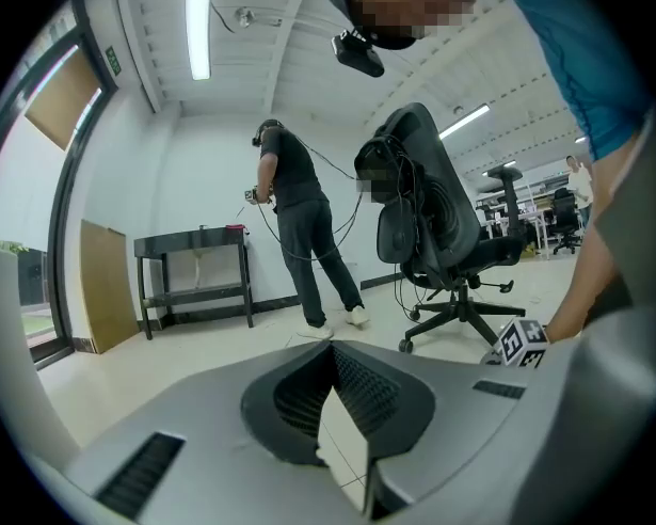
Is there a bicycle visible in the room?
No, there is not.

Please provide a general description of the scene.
The photo shows a bright indoor room with white walls, a pale tiled floor and strip lights on the ceiling, seen through a wide-angle lens. A person in dark clothing and a headset stands with their back mostly to the camera, while another person leans in close at the right. Grey gripper parts fill the foreground, and furniture is visible in the room beyond.

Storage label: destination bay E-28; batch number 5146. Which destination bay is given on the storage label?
The destination bay given on the label is E-28.

What's farther from the viewpoint: the spot at x=197, y=180 or the spot at x=257, y=340?
the spot at x=197, y=180

What's the distance from my viewpoint to the black table at x=197, y=247? Round it.
1.05 meters

distance camera the spot at x=442, y=268
Round it.
0.48 meters

Check which of the spot at x=437, y=144 and the spot at x=293, y=245 is farther from the camera.
the spot at x=293, y=245

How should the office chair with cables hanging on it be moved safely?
Free or secure the hanging cables first, then roll the chair slowly on its casters.

